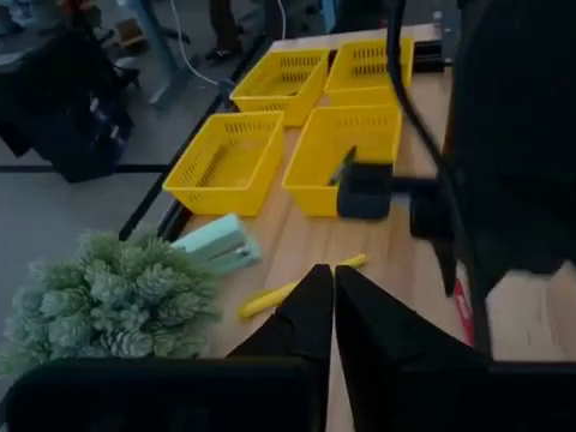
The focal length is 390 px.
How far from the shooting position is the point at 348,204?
0.24m

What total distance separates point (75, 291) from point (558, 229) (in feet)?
0.93

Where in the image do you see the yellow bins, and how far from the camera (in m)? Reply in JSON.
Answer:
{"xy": [227, 162], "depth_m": 0.549}

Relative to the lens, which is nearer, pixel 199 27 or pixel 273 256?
pixel 273 256

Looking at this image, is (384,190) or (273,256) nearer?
(384,190)

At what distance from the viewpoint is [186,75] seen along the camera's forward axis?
2.92m

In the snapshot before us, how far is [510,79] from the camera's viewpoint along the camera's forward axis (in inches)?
4.71

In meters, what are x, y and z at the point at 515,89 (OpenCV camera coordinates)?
(0.073, -0.040, 0.120)

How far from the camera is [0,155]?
2.68m

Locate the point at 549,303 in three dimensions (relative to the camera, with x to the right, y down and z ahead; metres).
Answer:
(0.218, 0.073, 0.312)

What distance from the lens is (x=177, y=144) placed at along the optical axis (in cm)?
226.9

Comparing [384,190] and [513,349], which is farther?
[513,349]

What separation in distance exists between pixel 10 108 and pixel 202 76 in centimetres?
129.2

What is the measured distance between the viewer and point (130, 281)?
0.27 metres

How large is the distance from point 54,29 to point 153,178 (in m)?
0.91

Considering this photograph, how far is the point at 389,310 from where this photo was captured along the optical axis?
75mm

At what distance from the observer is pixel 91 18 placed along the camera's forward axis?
8.496 ft

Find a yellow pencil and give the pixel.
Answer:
[291, 288]

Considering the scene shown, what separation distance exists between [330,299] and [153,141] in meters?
2.46
